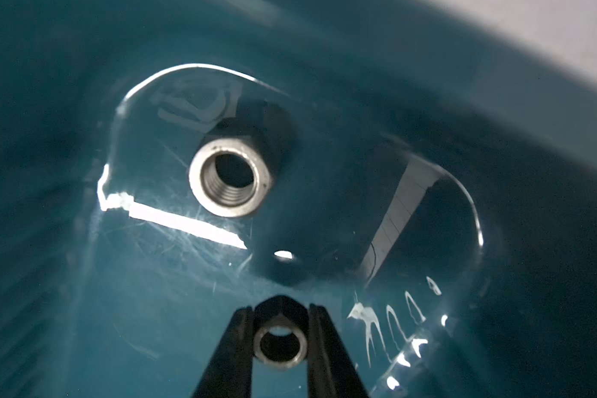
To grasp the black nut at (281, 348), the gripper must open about 0.6 inches.
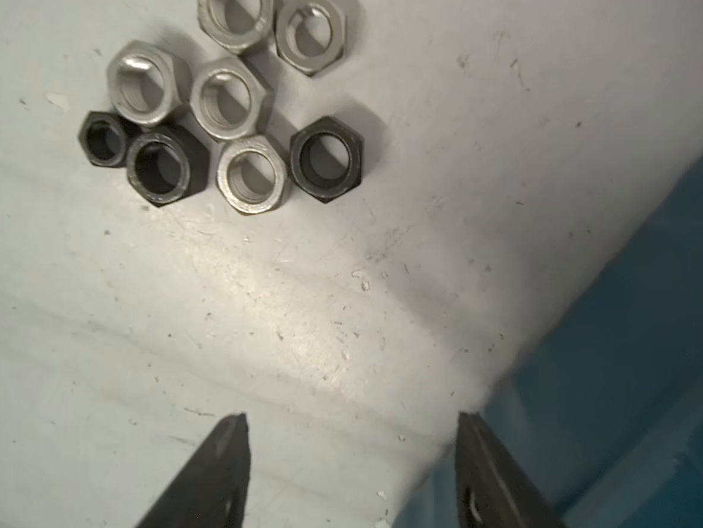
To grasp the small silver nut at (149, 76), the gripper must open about 1.0 inches.
